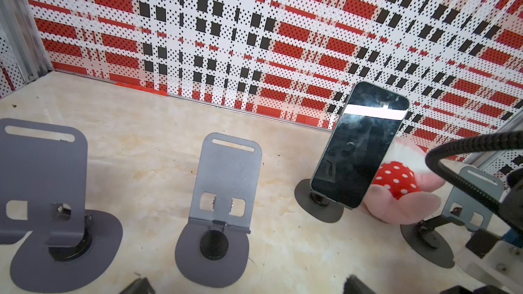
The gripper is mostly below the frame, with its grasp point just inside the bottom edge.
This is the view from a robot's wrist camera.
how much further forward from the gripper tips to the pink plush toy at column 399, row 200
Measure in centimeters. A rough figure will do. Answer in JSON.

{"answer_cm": 19}

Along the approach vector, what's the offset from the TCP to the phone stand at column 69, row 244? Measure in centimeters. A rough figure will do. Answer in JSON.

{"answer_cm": 6}

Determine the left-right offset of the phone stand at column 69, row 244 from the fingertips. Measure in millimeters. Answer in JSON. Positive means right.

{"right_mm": -139}

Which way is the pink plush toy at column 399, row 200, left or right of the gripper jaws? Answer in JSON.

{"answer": "right"}

